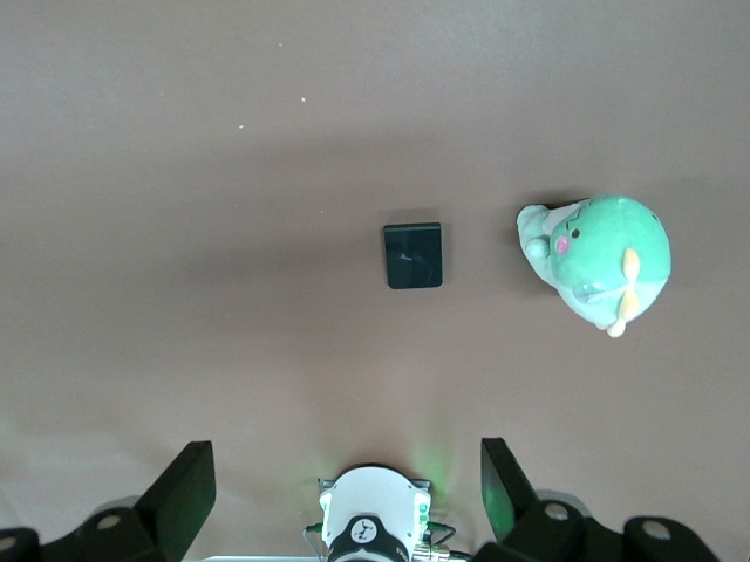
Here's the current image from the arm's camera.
Of the phone at (414, 254) and the plush at (601, 259), the manipulator's fingertips sit nearer to the plush.
